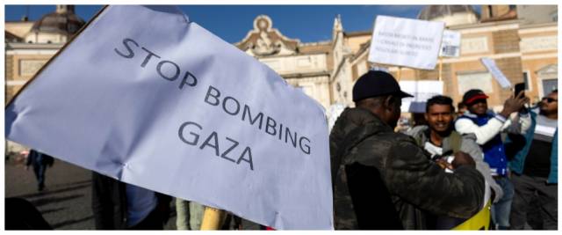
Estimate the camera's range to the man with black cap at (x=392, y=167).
227.0cm.

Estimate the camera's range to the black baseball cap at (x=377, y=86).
250.6cm.

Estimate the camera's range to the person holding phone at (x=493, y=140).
474.4cm.

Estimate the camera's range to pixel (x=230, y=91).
191.7cm.

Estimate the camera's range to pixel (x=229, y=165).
183.0cm.

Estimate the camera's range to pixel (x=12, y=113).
151.7cm.

